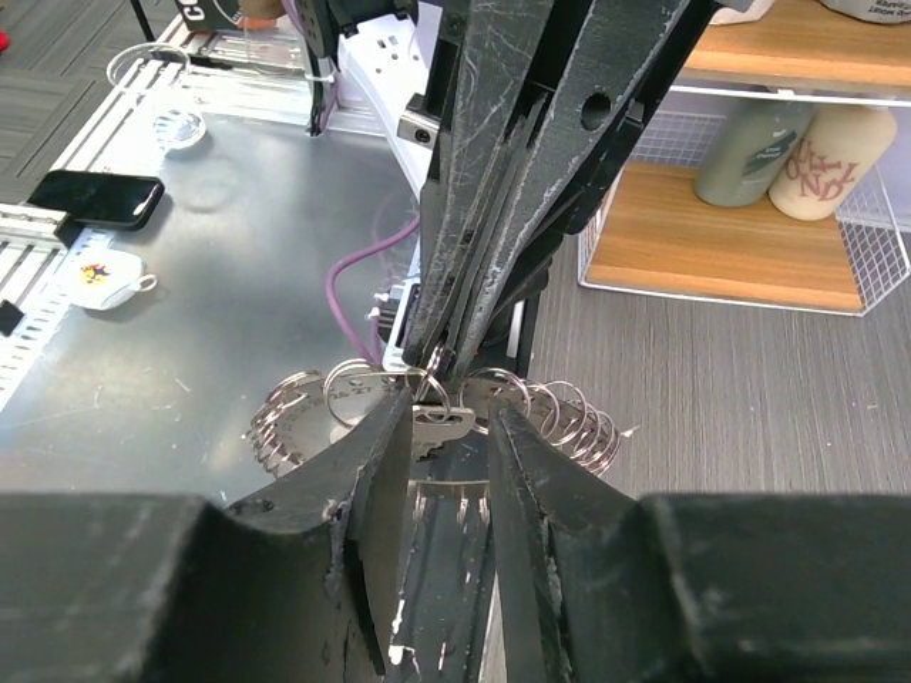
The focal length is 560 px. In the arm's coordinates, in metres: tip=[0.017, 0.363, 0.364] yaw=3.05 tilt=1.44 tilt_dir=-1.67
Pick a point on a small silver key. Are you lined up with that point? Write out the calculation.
Small silver key: at (434, 427)
Going straight down, the gripper lands at: (444, 594)
Offset right in the image ≈ -0.003 m
Offset up in the image ≈ 0.004 m
Image right, in the arm's axes = (cos(yaw), sin(yaw)) = (cos(3.05), sin(3.05)) = (-0.996, 0.091)
Image up, in the arm's axes = (-sin(yaw), cos(yaw)) = (-0.091, -0.996)
Move = offset right × image right + offset up × image up = -0.003 × (-0.996, 0.091) + 0.004 × (-0.091, -0.996) = (0.003, -0.004) m
Target = tip + move = (0.017, 0.363) + (0.003, -0.004) = (0.020, 0.359) m
Distance to move = √(0.003² + (-0.004)²) = 0.005 m
Lined up (within 0.02 m)? 0.005 < 0.02, so yes
